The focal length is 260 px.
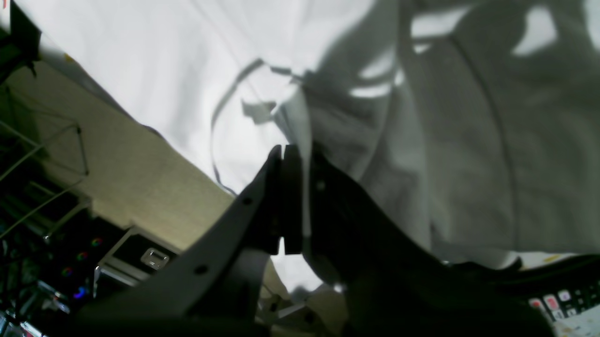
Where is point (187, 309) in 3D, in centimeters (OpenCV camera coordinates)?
(-2.0, 2.5, 4.6)

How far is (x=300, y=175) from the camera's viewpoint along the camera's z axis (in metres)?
0.095

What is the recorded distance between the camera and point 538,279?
0.204 meters

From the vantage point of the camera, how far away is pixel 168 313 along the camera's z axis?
1.80 inches

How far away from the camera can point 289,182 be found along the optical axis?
0.094 m

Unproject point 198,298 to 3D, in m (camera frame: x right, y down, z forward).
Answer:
(-0.019, 0.025, 0.049)

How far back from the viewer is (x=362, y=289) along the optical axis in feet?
0.232

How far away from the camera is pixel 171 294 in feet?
0.164

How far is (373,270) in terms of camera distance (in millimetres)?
62

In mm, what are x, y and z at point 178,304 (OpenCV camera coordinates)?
(-23, 25, 48)

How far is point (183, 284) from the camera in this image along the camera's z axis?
52 millimetres

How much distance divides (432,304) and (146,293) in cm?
5.5

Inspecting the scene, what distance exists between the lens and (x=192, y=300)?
0.048 m
